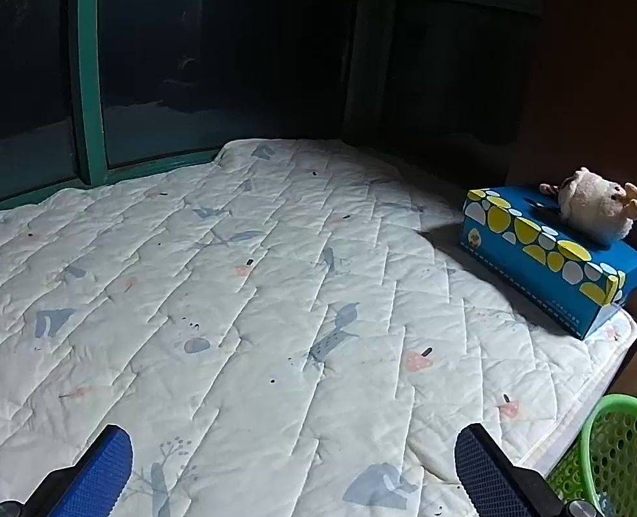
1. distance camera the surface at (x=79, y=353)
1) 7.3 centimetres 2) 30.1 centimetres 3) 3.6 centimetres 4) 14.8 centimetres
2) 30.1 centimetres
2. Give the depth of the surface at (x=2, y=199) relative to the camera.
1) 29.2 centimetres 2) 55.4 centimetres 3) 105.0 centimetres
2) 55.4 centimetres
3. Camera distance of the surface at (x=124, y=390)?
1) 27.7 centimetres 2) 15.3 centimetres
1) 27.7 centimetres
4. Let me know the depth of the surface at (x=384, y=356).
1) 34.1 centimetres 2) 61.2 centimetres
1) 34.1 centimetres
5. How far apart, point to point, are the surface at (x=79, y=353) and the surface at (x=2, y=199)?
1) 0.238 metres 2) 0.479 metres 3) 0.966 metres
2) 0.479 metres
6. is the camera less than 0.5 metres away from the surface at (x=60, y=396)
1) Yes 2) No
1) Yes
